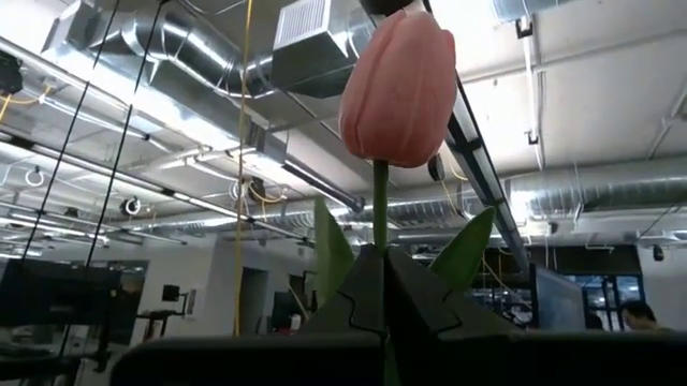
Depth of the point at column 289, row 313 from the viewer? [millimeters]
4701 millimeters.
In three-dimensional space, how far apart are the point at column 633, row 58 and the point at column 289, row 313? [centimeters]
447 centimeters.
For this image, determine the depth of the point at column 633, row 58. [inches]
101 inches.
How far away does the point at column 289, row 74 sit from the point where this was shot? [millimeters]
2222 millimeters.
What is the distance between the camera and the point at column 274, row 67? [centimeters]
216 centimeters.
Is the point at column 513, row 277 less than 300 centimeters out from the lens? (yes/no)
No.
